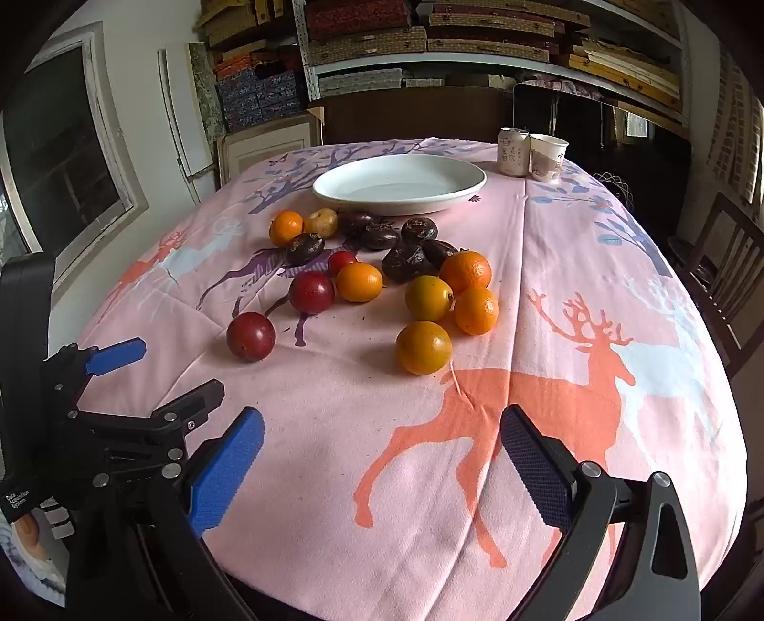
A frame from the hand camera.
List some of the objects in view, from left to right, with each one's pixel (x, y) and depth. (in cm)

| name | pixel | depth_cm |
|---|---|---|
| orange fruit | [287, 225] | 32.1 |
| dark brown fruit | [304, 248] | 30.7 |
| dark brown fruit | [350, 223] | 32.2 |
| orange fruit | [360, 282] | 24.6 |
| dark brown fruit | [381, 236] | 30.4 |
| dark brown fruit | [404, 262] | 26.0 |
| white plate | [411, 184] | 43.4 |
| dark brown fruit | [417, 230] | 30.6 |
| orange fruit | [423, 347] | 18.4 |
| orange fruit | [428, 297] | 21.9 |
| dark brown fruit | [436, 251] | 26.3 |
| orange fruit | [463, 270] | 22.6 |
| orange fruit | [476, 309] | 20.5 |
| paper cup | [547, 153] | 38.5 |

